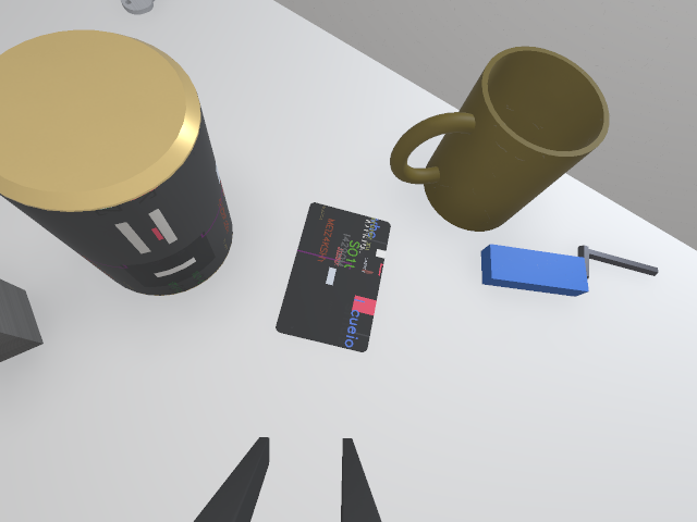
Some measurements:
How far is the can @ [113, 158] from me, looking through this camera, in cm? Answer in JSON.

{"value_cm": 12.6}

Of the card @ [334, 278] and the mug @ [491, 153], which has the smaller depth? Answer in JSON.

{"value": "mug"}

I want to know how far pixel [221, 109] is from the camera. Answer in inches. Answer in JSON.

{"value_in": 10.6}

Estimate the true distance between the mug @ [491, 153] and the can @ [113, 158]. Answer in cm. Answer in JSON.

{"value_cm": 16.7}

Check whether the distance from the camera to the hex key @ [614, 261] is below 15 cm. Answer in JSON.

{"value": false}

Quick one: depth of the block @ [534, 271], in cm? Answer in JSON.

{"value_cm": 24.9}

